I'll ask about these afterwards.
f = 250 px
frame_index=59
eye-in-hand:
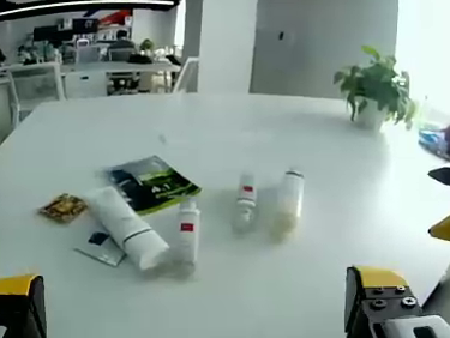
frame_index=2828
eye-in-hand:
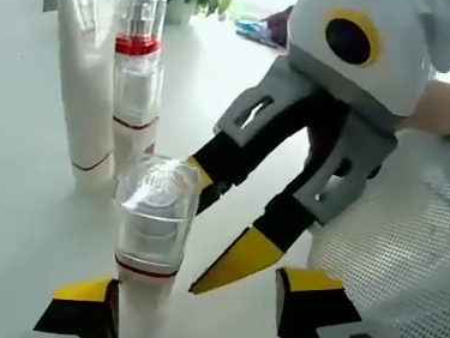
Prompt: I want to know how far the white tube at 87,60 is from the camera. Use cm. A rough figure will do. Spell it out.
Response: Thirteen centimetres.

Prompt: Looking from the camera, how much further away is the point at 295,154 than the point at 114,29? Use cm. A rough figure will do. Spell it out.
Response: Twenty-one centimetres.

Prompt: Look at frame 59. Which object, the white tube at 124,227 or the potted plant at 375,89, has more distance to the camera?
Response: The potted plant.

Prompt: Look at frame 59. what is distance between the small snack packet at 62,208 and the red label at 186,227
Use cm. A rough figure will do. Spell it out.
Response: Twenty centimetres.

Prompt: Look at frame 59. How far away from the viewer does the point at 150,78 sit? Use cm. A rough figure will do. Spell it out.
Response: Four hundred six centimetres.

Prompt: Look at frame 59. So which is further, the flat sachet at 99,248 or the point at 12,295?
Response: The flat sachet at 99,248.

